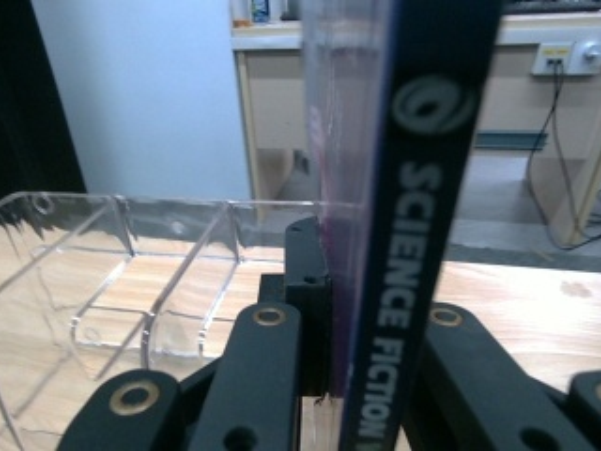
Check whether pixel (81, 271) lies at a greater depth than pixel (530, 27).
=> No
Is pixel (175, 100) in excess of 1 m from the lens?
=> Yes
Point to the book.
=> (410, 226)
